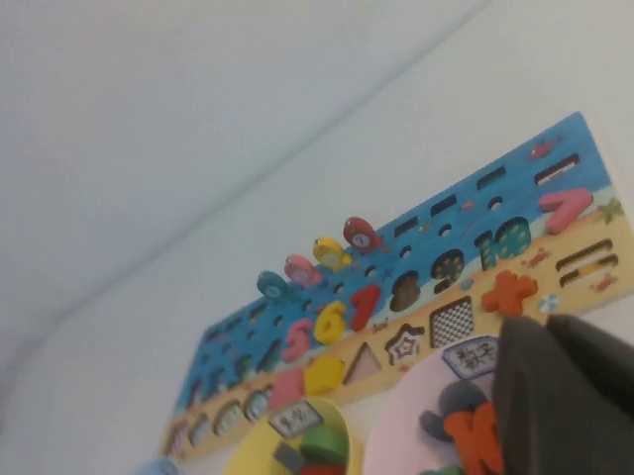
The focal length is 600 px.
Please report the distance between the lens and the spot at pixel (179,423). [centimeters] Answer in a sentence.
Measured from the camera, the spot at pixel (179,423) is 60.6 cm away.
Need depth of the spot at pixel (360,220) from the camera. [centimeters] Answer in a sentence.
The spot at pixel (360,220) sits 53.7 cm from the camera.
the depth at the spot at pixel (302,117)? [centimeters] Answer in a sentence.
The spot at pixel (302,117) is at a depth of 78.6 cm.
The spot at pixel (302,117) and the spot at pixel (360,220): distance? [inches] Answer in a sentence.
Measured in 3D, the distance from the spot at pixel (302,117) to the spot at pixel (360,220) is 11.6 in.
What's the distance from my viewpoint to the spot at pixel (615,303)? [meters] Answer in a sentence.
Looking through the camera, the spot at pixel (615,303) is about 0.330 m away.
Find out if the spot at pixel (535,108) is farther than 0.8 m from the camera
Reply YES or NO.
NO.
